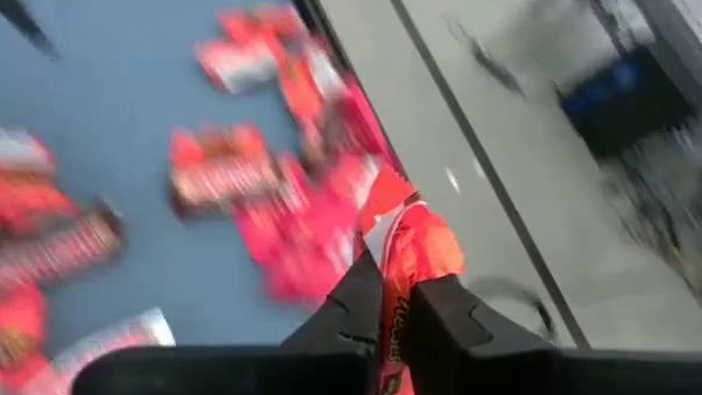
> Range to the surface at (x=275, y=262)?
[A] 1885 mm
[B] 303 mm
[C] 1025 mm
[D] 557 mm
[B]
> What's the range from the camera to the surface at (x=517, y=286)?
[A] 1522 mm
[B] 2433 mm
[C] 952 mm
[A]
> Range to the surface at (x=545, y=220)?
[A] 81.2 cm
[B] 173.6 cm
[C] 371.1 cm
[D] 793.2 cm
[B]
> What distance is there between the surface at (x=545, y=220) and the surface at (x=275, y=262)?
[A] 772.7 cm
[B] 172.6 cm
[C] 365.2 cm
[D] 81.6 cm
[B]
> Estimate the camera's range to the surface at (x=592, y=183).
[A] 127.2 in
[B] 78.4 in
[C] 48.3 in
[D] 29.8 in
[B]
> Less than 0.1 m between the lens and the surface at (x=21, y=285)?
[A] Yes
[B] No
[B]
